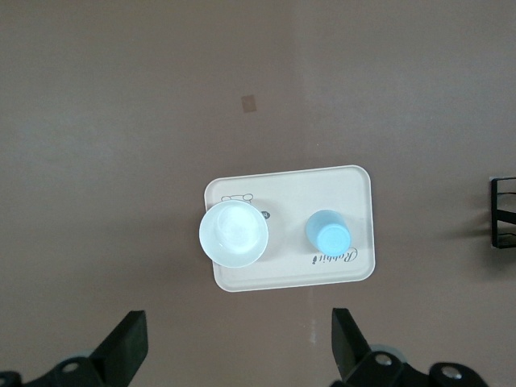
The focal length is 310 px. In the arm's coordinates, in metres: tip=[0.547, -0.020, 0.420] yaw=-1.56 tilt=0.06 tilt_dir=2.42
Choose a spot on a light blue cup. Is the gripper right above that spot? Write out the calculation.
Light blue cup: pixel (326, 230)
Where the gripper would land: (265, 199)
Offset right in the image ≈ 0.100 m
Offset up in the image ≈ -0.038 m
Image right, in the arm's axes = (cos(yaw), sin(yaw)) = (cos(-1.56), sin(-1.56)) = (0.011, -1.000)
Image up, in the arm's axes = (-sin(yaw), cos(yaw)) = (1.000, 0.011)
Move = offset right × image right + offset up × image up = 0.100 × (0.011, -1.000) + (-0.038) × (1.000, 0.011) = (-0.037, -0.100) m
New position = tip + move = (0.547, -0.020) + (-0.037, -0.100) = (0.510, -0.120) m
Length of the move = √((-0.037)² + (-0.100)²) = 0.107 m
Lined up (within 0.02 m)? 0.107 ≥ 0.02, so no
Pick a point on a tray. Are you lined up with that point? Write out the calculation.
Tray: pixel (287, 197)
Where the gripper would land: (265, 199)
Offset right in the image ≈ 0.042 m
Offset up in the image ≈ 0.004 m
Image right, in the arm's axes = (cos(yaw), sin(yaw)) = (cos(-1.56), sin(-1.56)) = (0.011, -1.000)
Image up, in the arm's axes = (-sin(yaw), cos(yaw)) = (1.000, 0.011)
Move = offset right × image right + offset up × image up = 0.042 × (0.011, -1.000) + 0.004 × (1.000, 0.011) = (0.004, -0.042) m
New position = tip + move = (0.547, -0.020) + (0.004, -0.042) = (0.551, -0.062) m
Length of the move = √(0.004² + (-0.042)²) = 0.042 m
Lined up (within 0.02 m)? 0.042 ≥ 0.02, so no
